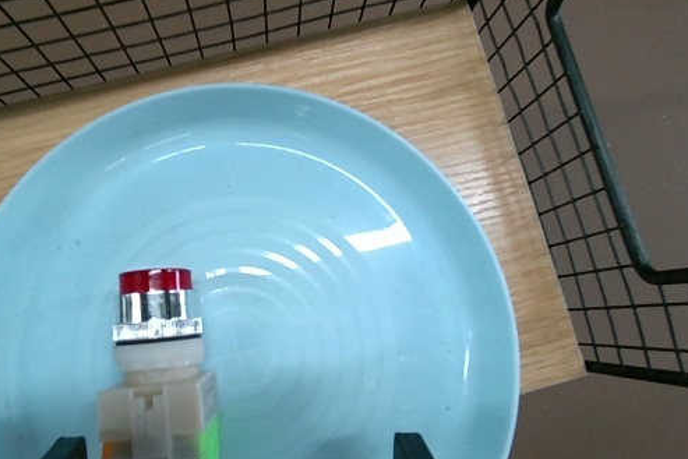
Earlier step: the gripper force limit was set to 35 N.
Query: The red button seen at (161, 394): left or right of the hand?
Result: left
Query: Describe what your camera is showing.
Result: A light blue plate sits on a wooden board, with a push-button switch with a red top and a beige body on it. Black wire mesh runs along the back and right side of the board. The tips of two dark gripper fingers show at the bottom edge.
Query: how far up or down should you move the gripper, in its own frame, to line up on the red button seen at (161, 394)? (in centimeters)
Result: up by 2.0 cm
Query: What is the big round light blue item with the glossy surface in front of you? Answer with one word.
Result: Plate
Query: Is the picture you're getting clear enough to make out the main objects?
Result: Yes, it is slightly soft and grainy, but the main objects are easy to make out.
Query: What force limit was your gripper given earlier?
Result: 35 N
